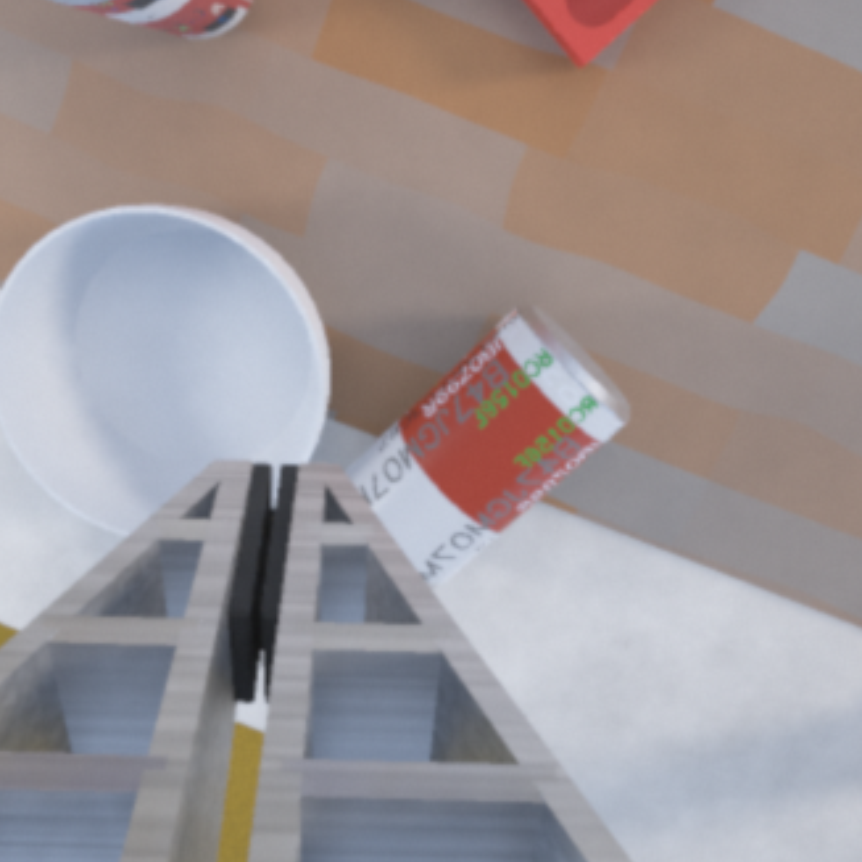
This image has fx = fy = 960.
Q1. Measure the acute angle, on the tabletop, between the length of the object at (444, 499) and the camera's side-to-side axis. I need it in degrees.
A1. 45 degrees.

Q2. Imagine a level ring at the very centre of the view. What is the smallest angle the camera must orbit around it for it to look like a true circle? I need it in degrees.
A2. 18 degrees.

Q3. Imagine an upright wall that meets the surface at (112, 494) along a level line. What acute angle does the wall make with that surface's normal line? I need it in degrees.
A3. 81 degrees.

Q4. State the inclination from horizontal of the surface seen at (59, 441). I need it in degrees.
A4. 79 degrees.

